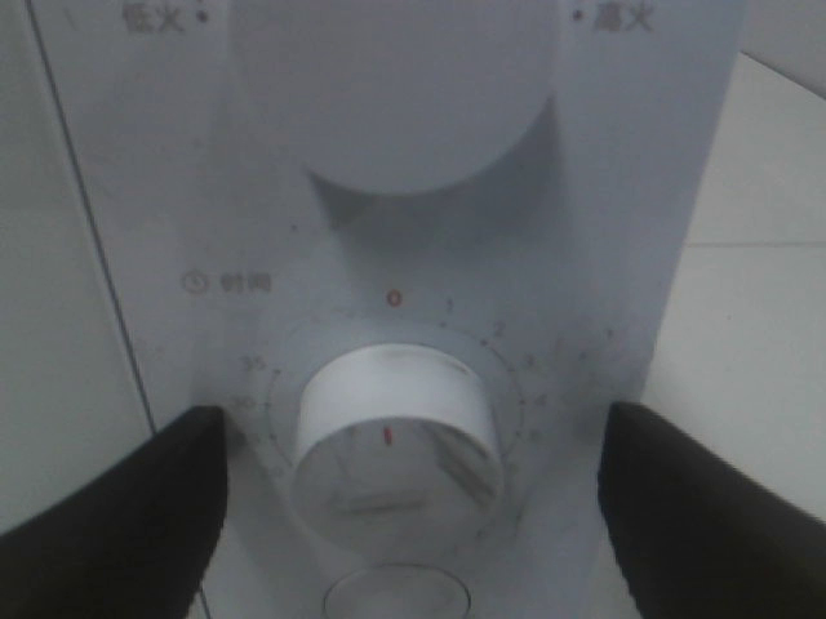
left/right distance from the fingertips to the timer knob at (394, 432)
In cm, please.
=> left 0.3 centimetres
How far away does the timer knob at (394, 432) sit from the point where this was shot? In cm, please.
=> 10.4 centimetres
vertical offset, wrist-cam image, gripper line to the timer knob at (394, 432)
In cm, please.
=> up 1.3 centimetres
